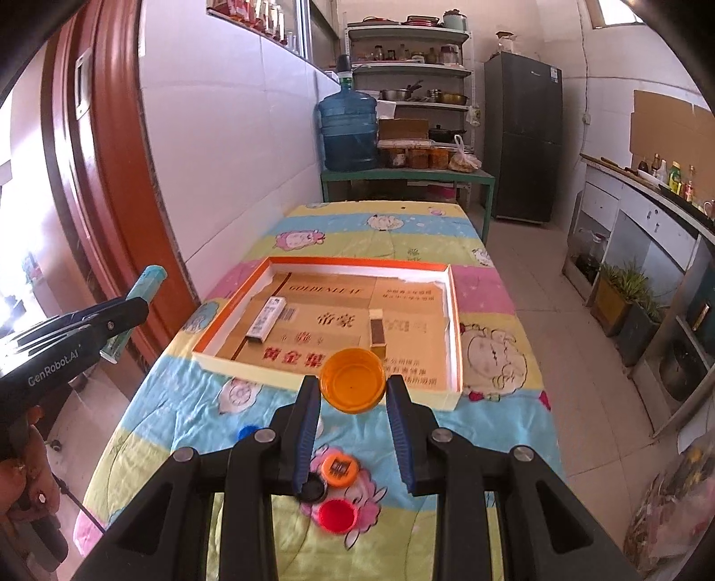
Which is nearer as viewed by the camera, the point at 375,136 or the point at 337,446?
the point at 337,446

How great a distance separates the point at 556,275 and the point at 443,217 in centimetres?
123.1

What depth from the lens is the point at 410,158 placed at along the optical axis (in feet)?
3.698

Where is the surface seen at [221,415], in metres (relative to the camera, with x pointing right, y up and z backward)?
(-0.142, -0.110, -0.252)

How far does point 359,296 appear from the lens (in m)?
0.394

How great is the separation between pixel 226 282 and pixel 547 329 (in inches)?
49.23

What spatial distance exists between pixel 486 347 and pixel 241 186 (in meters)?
0.564

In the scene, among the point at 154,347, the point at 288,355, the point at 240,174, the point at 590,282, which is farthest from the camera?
the point at 590,282

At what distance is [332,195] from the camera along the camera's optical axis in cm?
134.3

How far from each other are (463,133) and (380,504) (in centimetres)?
242.6

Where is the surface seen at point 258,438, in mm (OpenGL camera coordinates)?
(-30, -39, -75)

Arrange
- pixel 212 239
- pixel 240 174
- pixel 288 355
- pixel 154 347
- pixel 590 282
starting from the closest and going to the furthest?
pixel 288 355 < pixel 154 347 < pixel 212 239 < pixel 240 174 < pixel 590 282

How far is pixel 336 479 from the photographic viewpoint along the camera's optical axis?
19.2 cm

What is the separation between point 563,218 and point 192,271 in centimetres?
261.3

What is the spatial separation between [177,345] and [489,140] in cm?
243.1

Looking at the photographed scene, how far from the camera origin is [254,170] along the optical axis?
1.866 ft

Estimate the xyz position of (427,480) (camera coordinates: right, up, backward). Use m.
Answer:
(0.020, -0.047, -0.065)

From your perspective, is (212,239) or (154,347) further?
(212,239)

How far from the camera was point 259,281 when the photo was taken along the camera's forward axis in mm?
426

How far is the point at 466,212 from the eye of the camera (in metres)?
2.137

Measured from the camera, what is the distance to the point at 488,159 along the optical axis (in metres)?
1.837

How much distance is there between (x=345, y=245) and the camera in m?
0.535

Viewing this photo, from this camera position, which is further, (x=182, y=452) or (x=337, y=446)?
(x=337, y=446)
